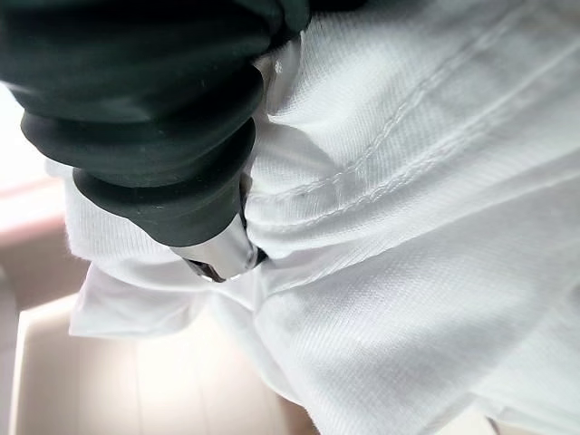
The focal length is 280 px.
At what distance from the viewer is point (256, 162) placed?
8.0 centimetres

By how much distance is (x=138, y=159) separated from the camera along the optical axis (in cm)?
6.4

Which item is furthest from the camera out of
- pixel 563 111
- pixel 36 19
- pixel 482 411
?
pixel 482 411

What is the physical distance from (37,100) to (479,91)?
101 millimetres

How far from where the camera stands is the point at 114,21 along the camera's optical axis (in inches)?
1.88

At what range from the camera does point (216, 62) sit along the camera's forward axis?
0.195ft

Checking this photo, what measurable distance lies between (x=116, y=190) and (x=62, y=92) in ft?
0.074

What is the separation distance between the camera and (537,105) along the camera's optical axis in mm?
77

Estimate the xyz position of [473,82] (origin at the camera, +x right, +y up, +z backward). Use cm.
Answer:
(5.0, 3.8, -7.3)

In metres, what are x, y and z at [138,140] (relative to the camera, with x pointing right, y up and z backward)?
(-0.030, 0.019, -0.062)

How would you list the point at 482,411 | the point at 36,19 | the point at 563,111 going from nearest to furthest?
the point at 36,19 < the point at 563,111 < the point at 482,411

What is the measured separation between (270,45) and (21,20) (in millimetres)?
46

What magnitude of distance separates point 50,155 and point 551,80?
12.9 centimetres

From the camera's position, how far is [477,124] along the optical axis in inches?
2.91

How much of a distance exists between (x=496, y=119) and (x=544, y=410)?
118 millimetres

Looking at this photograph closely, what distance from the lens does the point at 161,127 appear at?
6.1 cm

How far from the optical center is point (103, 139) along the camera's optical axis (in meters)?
0.062

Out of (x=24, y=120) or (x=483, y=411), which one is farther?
(x=483, y=411)

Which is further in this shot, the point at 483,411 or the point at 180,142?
the point at 483,411

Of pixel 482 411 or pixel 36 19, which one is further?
pixel 482 411

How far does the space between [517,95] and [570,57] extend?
0.73 inches

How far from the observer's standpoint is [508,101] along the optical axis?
76 millimetres

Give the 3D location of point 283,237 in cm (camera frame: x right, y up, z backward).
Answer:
(0.2, -0.2, -8.7)
